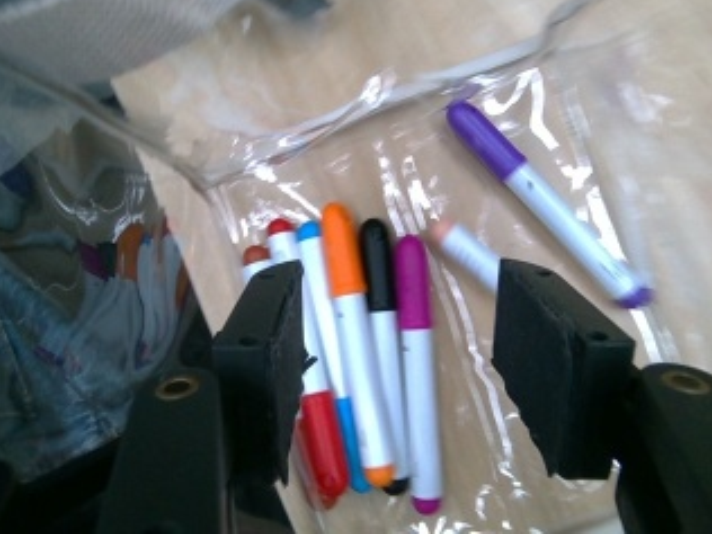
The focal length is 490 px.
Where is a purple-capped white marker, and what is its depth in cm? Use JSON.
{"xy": [546, 206], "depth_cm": 24.2}
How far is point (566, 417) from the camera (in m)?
0.075
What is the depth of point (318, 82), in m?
0.268
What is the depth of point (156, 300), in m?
0.277
